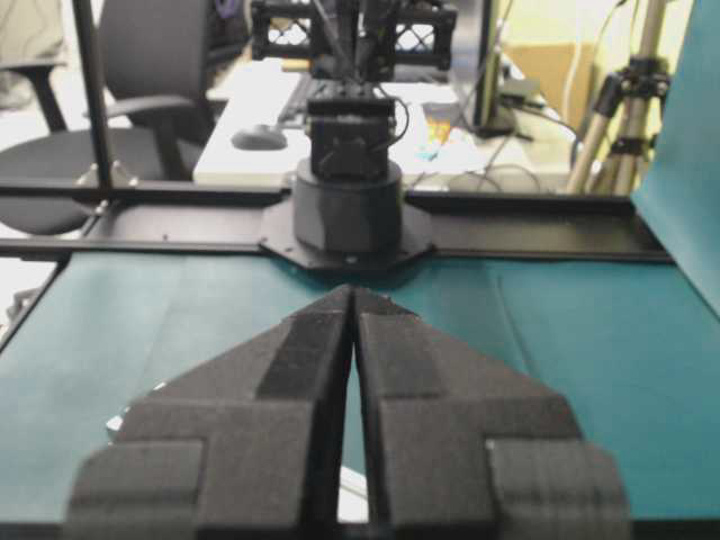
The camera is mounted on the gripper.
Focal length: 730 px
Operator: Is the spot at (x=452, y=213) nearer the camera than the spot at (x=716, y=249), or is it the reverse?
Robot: spot at (x=716, y=249)
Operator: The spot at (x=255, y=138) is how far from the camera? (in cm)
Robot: 104.7
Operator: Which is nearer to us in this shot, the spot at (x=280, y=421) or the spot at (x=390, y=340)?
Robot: spot at (x=280, y=421)
